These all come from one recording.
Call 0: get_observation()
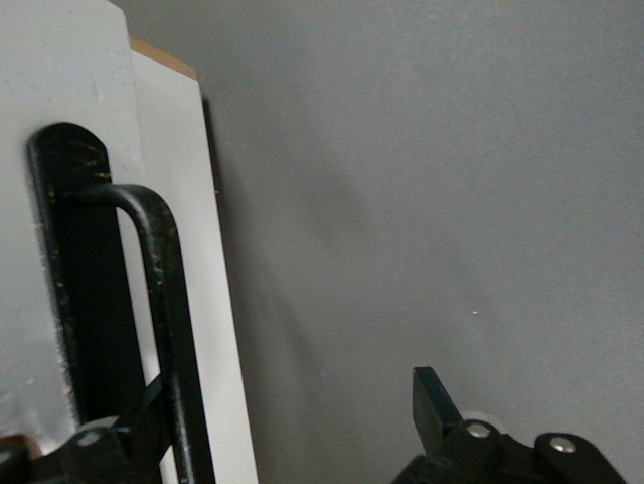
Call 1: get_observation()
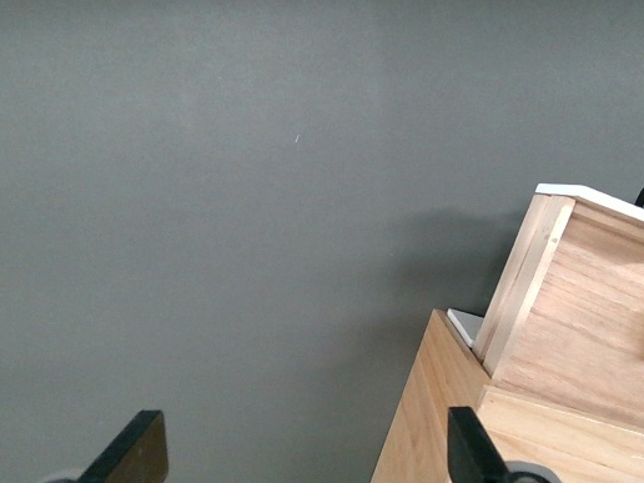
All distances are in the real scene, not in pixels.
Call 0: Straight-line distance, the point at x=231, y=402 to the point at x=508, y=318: 19.7 centimeters.
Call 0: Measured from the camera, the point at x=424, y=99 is 24.2 centimeters away.
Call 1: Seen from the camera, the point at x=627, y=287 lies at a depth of 43.8 centimeters.
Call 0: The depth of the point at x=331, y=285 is 27.4 centimeters.
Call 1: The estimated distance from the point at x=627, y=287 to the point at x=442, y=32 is 31.9 centimeters.
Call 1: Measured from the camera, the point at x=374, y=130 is 53.6 centimeters away.
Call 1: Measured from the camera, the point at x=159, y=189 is 55.5 centimeters away.
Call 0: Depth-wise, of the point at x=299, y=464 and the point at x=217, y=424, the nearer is the point at x=217, y=424.
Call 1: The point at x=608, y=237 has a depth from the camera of 42.7 centimeters.
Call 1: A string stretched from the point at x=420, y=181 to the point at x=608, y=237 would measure 19.9 centimeters.
